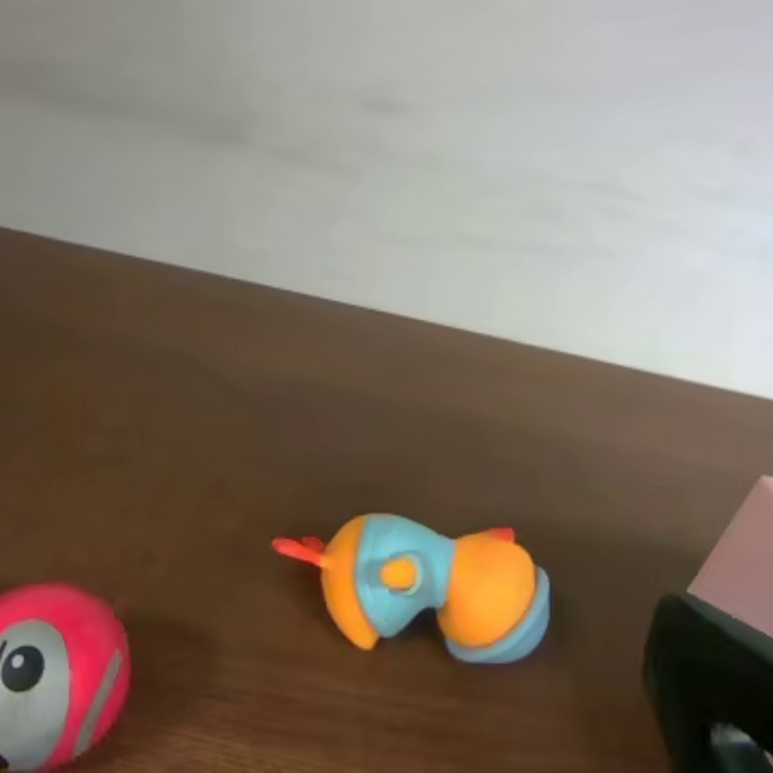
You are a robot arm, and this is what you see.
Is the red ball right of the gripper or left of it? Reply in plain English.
left

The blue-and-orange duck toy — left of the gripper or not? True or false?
False.

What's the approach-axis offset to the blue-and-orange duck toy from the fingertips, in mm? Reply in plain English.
I'd say 150 millimeters.

